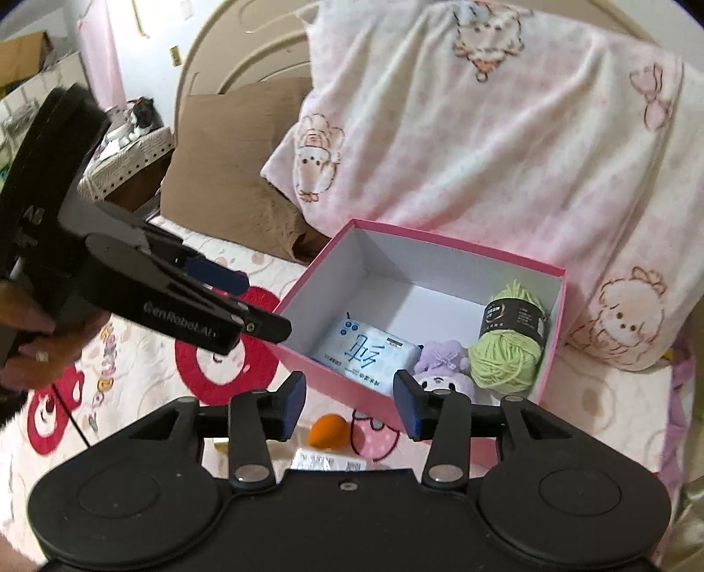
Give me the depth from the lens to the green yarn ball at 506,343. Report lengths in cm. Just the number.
29.9
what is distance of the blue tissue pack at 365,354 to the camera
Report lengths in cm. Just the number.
39.7
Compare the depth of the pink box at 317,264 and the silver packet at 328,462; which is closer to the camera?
silver packet
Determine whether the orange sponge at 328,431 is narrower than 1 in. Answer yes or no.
no
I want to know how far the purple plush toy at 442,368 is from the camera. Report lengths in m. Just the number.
0.342
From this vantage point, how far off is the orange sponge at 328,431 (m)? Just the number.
0.329
